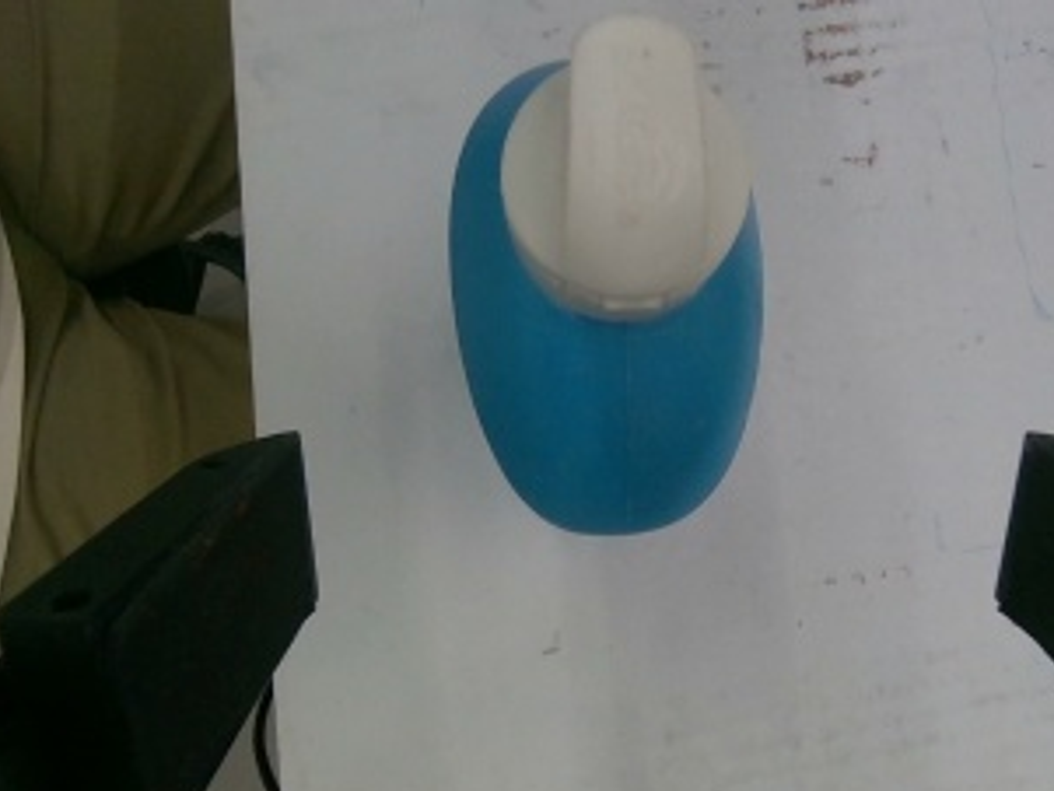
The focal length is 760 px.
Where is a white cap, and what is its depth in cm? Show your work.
Position in the image: (625, 152)
Endpoints: (565, 72), (685, 294)
Size in the image = √((685 - 565)² + (294 - 72)²) = 252 px
Physical size ≈ 3.1 cm
Distance from the camera = focal length · physical size / size in the image = 760 · 3.1 / 252 = 9.3 cm
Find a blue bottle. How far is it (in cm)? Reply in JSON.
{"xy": [607, 306], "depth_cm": 10.1}
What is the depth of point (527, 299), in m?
0.113
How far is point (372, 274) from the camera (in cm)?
28.8
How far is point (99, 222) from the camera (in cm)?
44.4
